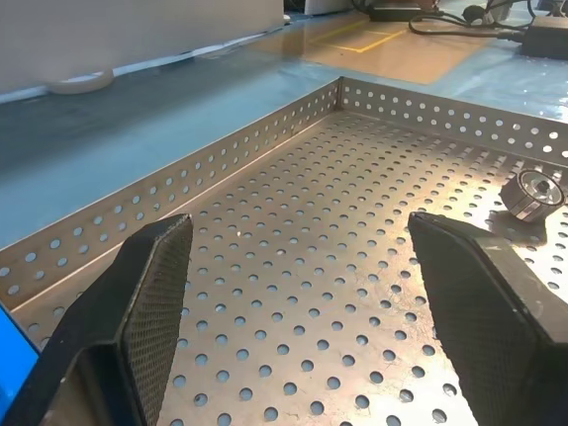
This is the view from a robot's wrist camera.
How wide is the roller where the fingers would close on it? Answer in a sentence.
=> In reality, the roller is 3.9 cm wide.
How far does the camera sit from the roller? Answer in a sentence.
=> The depth of the roller is 27.7 cm.
